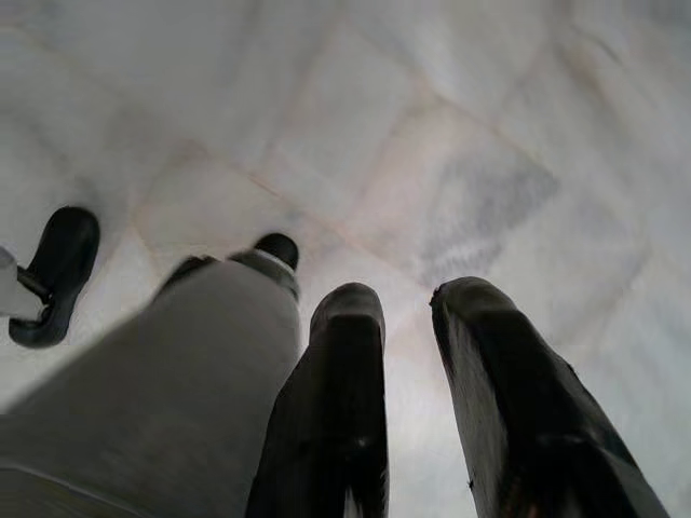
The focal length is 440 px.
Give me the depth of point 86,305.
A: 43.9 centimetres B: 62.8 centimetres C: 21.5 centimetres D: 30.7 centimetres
B: 62.8 centimetres
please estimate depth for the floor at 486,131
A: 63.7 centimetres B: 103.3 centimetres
A: 63.7 centimetres
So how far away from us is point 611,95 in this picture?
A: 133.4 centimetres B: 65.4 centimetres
B: 65.4 centimetres
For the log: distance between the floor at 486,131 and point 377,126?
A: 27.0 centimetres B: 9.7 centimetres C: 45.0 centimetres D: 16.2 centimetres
D: 16.2 centimetres
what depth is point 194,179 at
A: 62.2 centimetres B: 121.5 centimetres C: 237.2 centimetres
A: 62.2 centimetres
